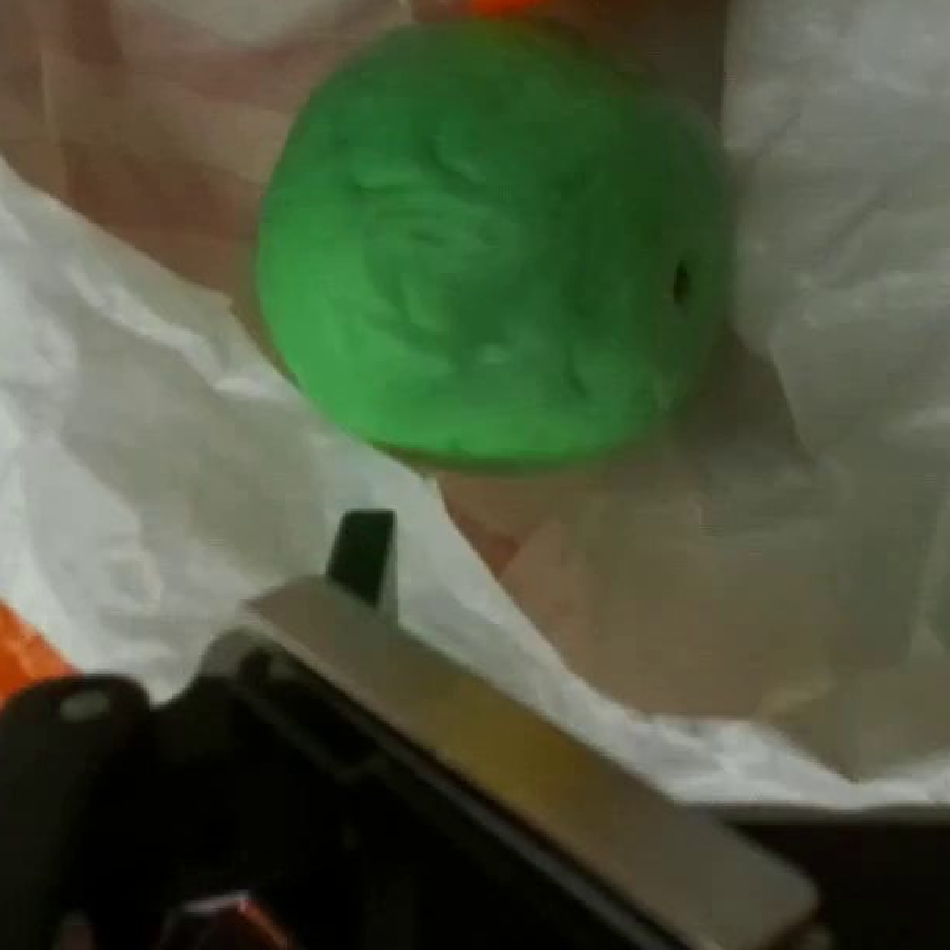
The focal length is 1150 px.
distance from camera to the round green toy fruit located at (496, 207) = 161 mm
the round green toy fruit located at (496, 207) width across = 76 mm
